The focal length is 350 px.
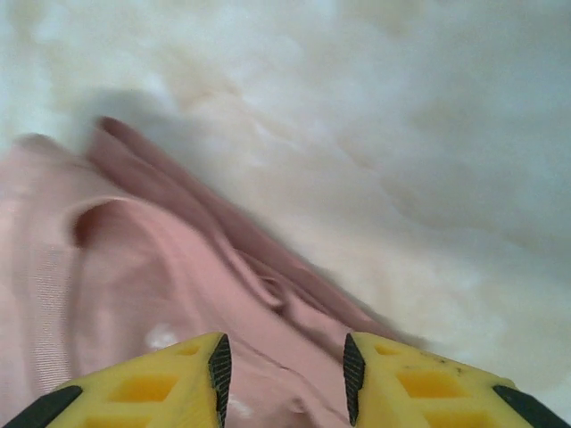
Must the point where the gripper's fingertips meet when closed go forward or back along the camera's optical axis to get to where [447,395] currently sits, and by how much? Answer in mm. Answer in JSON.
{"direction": "back", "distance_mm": 24}

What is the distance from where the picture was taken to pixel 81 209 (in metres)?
0.14

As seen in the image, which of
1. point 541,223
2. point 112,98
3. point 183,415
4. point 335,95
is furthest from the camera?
point 112,98

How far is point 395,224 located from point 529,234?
0.04 meters

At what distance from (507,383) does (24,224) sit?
0.17 metres

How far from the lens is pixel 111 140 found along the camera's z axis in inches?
6.67

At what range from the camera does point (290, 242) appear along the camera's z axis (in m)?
0.15

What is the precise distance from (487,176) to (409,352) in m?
0.08

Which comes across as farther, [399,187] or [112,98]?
[112,98]

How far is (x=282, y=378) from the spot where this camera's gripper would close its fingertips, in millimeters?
57

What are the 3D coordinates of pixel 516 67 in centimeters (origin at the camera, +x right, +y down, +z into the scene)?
(7.8, -5.1, 11.7)

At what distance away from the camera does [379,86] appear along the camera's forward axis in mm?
133

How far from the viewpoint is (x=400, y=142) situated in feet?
0.43

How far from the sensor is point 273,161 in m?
0.15

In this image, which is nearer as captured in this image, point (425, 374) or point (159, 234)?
point (425, 374)

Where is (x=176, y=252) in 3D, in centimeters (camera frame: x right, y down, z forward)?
(-4.7, 1.5, 15.2)

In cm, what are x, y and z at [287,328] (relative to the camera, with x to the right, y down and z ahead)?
(0.1, 4.3, 13.7)

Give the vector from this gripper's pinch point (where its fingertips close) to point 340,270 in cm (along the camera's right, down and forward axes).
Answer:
(2.1, -1.4, 4.8)

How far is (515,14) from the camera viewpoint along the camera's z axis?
0.12 meters

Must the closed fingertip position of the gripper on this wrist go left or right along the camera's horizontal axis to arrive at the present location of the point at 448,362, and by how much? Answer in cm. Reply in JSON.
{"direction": "right", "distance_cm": 3.3}

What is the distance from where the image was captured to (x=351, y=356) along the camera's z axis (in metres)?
0.09

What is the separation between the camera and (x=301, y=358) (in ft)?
0.45

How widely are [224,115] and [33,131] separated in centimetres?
12.8

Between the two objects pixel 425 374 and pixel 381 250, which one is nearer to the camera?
pixel 425 374

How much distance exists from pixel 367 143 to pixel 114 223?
113 mm

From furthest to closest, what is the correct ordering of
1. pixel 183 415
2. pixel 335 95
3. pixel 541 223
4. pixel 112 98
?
1. pixel 112 98
2. pixel 335 95
3. pixel 541 223
4. pixel 183 415

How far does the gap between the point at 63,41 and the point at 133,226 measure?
12.0cm
